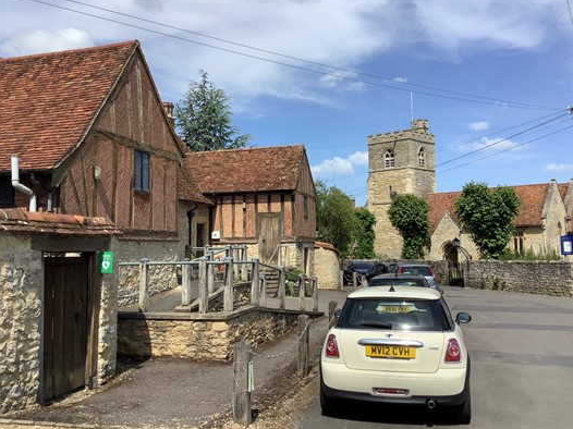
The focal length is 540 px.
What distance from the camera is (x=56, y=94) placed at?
13.4m

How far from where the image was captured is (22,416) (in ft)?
20.7

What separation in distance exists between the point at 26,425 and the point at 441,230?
4657cm

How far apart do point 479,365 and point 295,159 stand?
16.3m

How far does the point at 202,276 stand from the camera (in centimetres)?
1047

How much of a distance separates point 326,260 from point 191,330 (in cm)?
1922

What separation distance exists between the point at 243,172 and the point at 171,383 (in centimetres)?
1691

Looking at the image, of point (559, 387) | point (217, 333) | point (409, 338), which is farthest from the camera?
point (217, 333)

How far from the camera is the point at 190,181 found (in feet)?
69.0

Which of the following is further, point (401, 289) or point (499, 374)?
point (499, 374)

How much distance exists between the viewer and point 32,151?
1144 cm

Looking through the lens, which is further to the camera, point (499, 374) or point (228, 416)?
point (499, 374)

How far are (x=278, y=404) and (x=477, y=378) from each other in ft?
11.7

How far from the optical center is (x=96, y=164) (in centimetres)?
1270

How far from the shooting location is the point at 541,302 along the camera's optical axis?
23.2m

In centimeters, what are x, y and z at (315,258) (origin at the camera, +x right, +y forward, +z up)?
(154, 2911, -235)

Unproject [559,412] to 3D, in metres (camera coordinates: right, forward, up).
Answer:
(3.44, 7.00, -2.49)

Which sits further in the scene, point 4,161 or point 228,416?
point 4,161

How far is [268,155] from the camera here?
25.9 meters

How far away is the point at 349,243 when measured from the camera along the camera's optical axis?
41184 mm

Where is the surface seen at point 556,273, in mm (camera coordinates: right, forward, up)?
(13450, 27544, -2957)

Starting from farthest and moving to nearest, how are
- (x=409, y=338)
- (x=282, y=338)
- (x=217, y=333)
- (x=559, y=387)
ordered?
(x=282, y=338)
(x=217, y=333)
(x=559, y=387)
(x=409, y=338)

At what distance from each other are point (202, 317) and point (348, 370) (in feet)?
15.8
